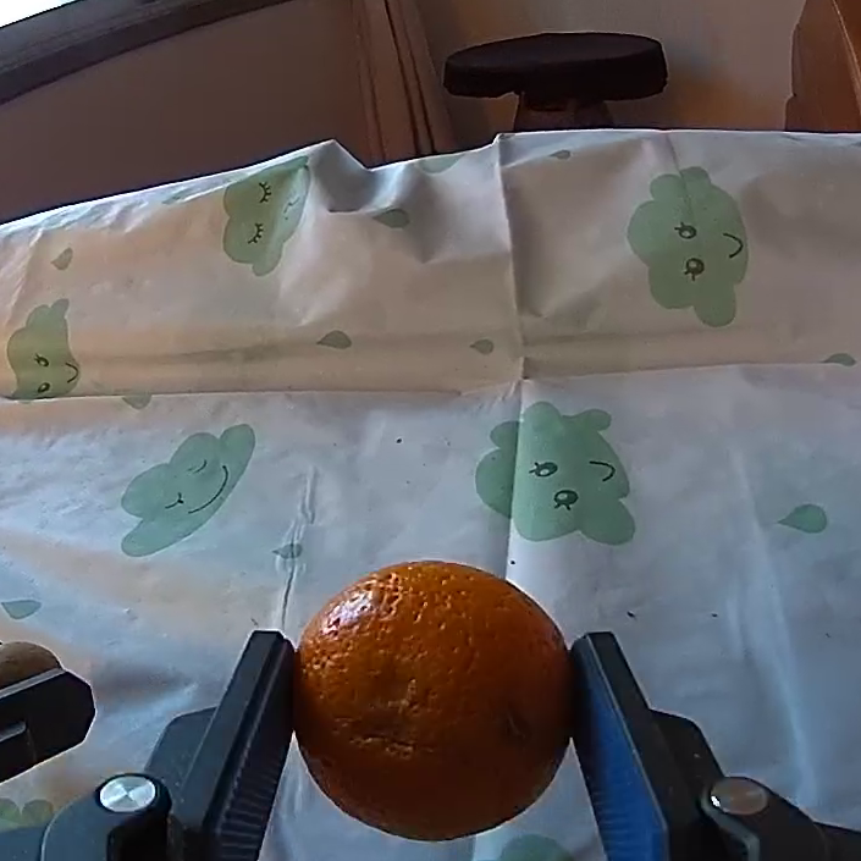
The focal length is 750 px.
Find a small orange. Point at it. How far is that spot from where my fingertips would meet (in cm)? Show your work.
Where the fingertips would meet: at (432, 662), depth ≈ 12.9 cm
Small orange: at (434, 685), depth ≈ 10.2 cm
Ahead = object depth - fingertip depth = 10.2 - 12.9 = -2.7 cm
Right of the fingertips ≈ 0.0 cm
Down from the fingertips ≈ -0.4 cm
Total distance = √(ahead² + right² + down²) = √((-2.7)² + 0.0² + (-0.4)²) = 2.7 cm
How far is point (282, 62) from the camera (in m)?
1.818
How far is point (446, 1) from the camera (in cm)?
216.0
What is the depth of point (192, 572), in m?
0.212
